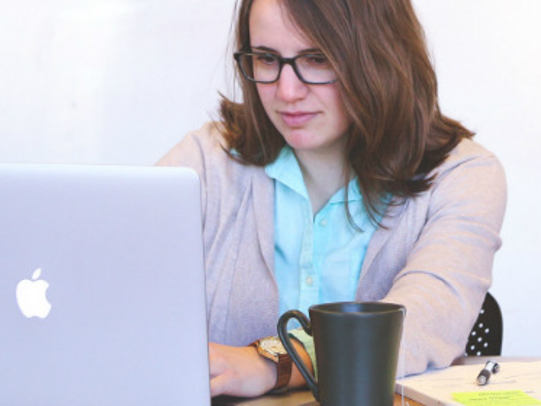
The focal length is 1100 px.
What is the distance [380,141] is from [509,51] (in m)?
0.89

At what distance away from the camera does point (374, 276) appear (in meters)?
1.49

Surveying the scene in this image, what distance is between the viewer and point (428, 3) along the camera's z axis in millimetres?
2269

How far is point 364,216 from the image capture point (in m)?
1.52

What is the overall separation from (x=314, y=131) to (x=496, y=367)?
485 mm

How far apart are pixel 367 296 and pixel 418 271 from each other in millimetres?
223

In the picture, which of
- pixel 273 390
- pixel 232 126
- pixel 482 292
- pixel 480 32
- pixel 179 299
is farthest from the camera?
pixel 480 32

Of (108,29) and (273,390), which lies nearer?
(273,390)

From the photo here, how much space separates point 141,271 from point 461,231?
639 mm

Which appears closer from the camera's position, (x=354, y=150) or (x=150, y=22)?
(x=354, y=150)

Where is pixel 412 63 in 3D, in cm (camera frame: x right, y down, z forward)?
(20, -19, 151)

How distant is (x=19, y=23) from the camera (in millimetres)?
2396

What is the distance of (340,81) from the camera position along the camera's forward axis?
1398 millimetres

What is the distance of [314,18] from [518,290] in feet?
3.70

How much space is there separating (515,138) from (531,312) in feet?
1.25

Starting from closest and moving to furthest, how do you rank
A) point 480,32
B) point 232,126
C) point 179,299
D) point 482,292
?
point 179,299
point 482,292
point 232,126
point 480,32

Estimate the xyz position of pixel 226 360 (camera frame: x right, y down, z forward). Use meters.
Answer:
(-0.04, 0.14, 1.01)

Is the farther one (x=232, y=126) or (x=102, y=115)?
(x=102, y=115)

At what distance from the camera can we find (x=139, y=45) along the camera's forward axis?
2.38 m

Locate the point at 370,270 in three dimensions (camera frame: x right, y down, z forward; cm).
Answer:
(13, 9, 149)

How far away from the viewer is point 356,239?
1.51 m

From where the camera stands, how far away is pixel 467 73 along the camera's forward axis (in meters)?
2.28

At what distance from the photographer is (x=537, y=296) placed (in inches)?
91.1
